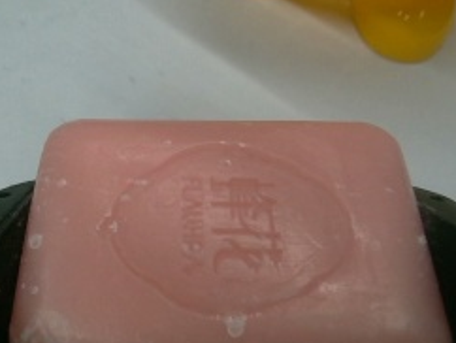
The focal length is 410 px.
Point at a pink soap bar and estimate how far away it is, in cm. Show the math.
Position in the image: (227, 261)
Opposite edges: (26, 251), (429, 255)
Size in the image = sqrt((429 - 26)**2 + (255 - 251)**2) = 403 px
Real size ~ 7.3 cm
Distance from the camera = focal length * real size / size in the image = 410 * 7.3 / 403 = 7.4 cm
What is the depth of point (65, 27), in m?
0.153
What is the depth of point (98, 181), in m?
0.078
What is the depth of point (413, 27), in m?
0.133
